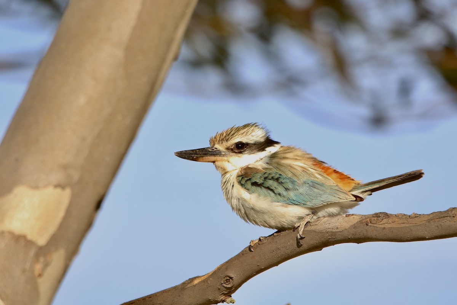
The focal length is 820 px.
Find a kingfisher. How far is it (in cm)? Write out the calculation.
Location: (282, 179)
Endpoints: (174, 154), (419, 178)
Apparent size = sqrt((419 - 174)**2 + (178 - 154)**2) = 246 px
Actual size ~ 19.3 cm
Distance from the camera = focal length * actual size / apparent size = 820 * 19.3 / 246 = 64.3 cm
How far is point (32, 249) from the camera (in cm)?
44.1
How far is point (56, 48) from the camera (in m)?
0.456
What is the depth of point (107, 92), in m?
0.449
